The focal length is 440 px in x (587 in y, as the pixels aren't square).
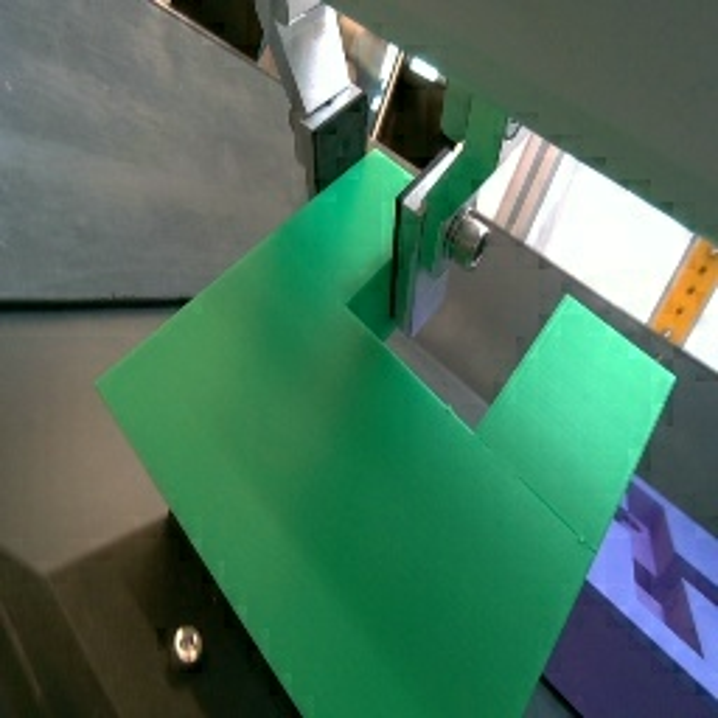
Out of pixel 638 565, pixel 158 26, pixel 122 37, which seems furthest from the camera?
pixel 158 26

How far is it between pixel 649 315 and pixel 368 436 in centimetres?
57.8

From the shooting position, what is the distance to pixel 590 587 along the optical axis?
0.221m

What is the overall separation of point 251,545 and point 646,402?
96mm

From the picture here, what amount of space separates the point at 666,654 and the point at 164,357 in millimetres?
244

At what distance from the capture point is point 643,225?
554 mm

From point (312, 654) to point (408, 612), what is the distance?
0.063ft

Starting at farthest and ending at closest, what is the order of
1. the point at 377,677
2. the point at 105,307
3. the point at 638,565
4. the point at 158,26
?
the point at 158,26
the point at 638,565
the point at 105,307
the point at 377,677

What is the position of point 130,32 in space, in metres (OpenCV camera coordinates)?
(-0.179, -0.199, 0.352)

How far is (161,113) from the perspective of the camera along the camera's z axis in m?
0.363

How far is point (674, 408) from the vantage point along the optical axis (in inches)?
18.00

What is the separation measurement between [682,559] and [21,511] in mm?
397

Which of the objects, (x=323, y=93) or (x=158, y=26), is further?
(x=158, y=26)

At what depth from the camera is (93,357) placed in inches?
10.09

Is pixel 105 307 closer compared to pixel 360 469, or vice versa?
pixel 360 469

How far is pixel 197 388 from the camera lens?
10.3 centimetres

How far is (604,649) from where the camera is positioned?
0.721ft

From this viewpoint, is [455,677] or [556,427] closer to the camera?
[455,677]

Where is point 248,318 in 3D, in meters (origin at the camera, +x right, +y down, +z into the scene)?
(-0.026, -0.008, 0.112)

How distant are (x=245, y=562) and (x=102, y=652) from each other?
91mm

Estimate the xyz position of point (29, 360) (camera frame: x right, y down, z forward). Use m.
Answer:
(-0.170, 0.001, 0.230)

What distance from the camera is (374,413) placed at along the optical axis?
4.03 inches

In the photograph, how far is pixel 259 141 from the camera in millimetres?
469
